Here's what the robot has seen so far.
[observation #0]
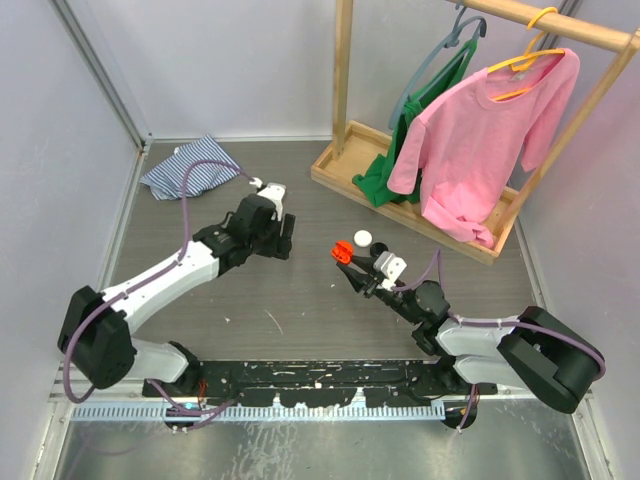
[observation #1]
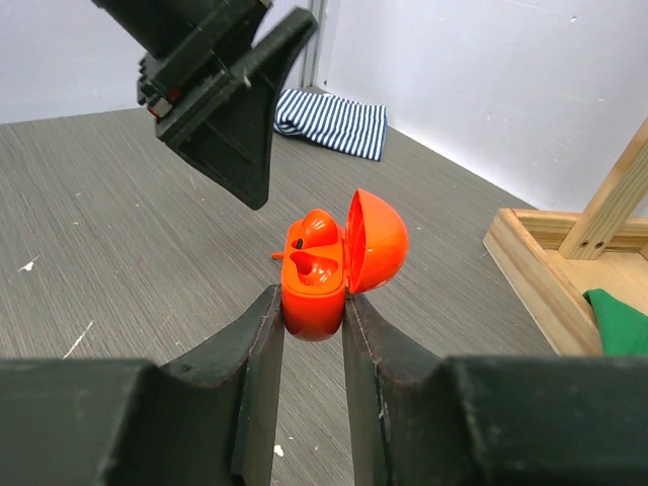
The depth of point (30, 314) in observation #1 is 12.6 in.
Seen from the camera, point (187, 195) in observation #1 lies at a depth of 18.9 in.
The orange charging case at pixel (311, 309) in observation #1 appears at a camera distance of 4.7 in.
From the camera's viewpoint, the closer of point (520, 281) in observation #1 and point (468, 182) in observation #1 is point (520, 281) in observation #1.
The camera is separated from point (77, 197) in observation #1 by 17.6 in.
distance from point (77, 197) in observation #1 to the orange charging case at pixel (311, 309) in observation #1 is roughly 17.0 in
